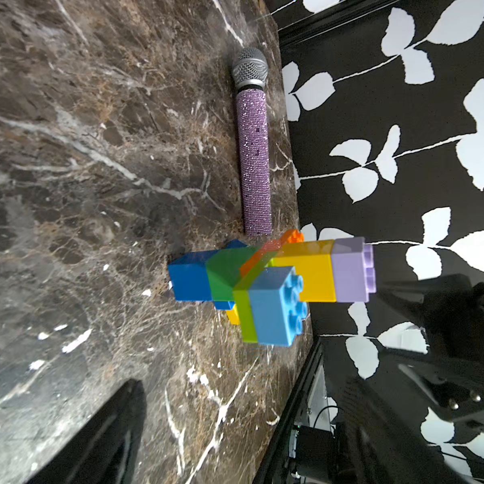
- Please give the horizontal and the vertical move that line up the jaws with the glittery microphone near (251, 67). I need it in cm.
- right 1.5 centimeters and up 11.0 centimeters
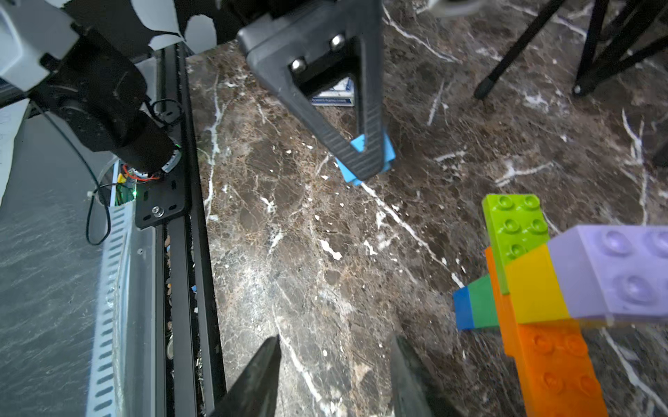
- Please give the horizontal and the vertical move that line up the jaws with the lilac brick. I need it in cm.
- right 9.8 centimeters and up 2.8 centimeters
